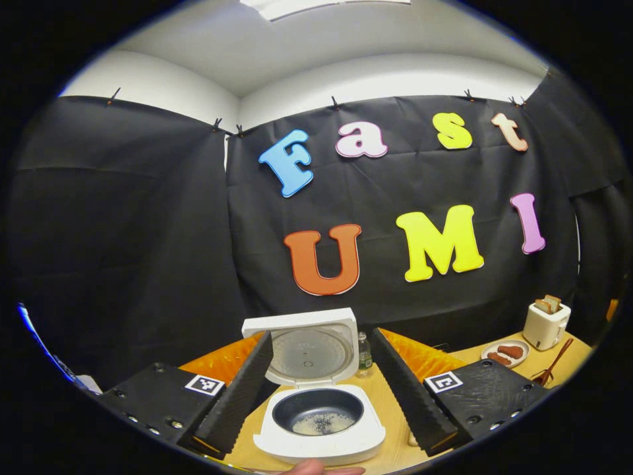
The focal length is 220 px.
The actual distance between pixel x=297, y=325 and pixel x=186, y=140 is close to 0.942 m.
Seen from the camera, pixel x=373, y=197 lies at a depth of 0.778 m.
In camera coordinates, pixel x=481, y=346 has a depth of 0.484 m.
